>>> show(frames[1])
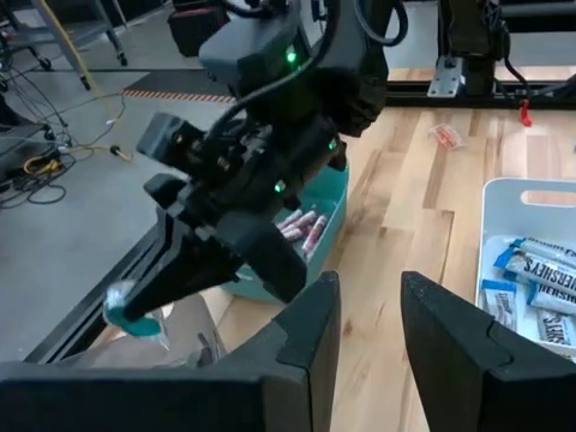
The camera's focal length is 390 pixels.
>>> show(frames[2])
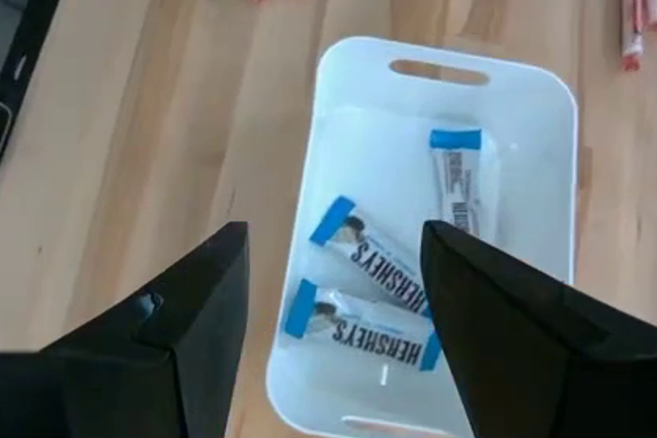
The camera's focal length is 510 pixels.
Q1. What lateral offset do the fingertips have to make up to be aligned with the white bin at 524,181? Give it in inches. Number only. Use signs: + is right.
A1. 4.9

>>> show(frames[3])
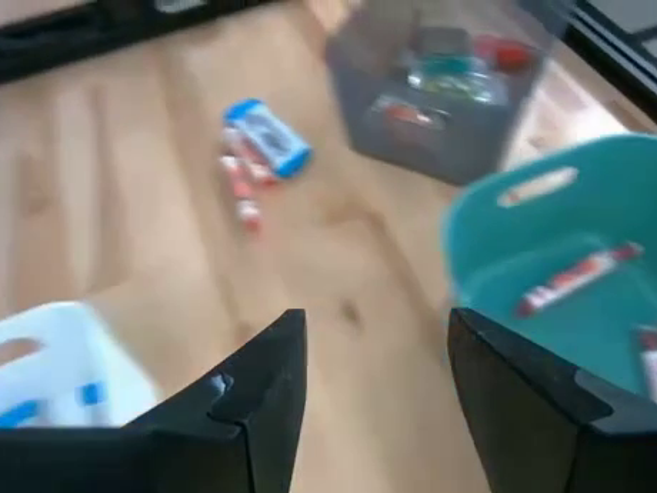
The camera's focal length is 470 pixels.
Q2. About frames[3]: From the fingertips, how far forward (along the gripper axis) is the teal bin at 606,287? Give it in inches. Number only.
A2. 6.3

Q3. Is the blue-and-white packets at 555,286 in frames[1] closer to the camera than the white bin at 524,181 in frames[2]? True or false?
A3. false

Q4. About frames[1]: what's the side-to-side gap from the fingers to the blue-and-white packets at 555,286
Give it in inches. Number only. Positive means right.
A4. 7.9

